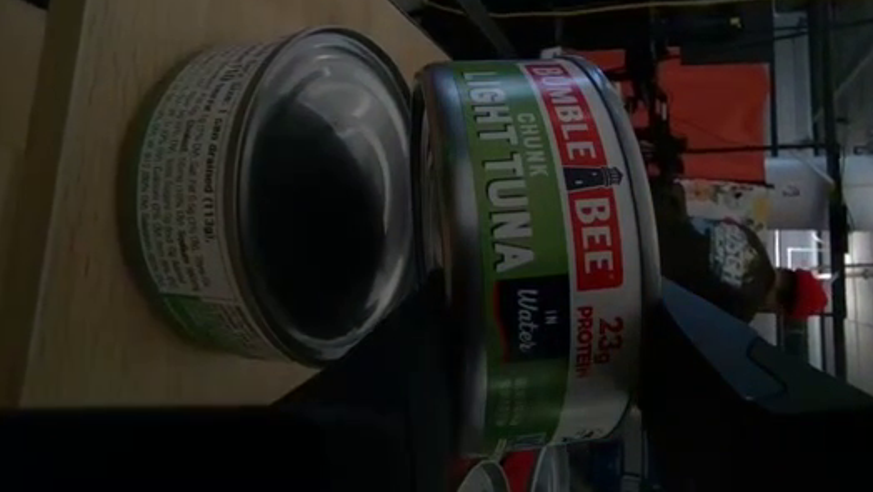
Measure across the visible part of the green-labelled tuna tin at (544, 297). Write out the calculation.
True span: about 6.8 cm
Edges: (525, 61), (557, 443)
Apparent span = sqrt((557 - 525)^2 + (443 - 61)^2) = 383 px
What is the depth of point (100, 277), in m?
0.12
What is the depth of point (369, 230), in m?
0.15
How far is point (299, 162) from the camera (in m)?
0.13
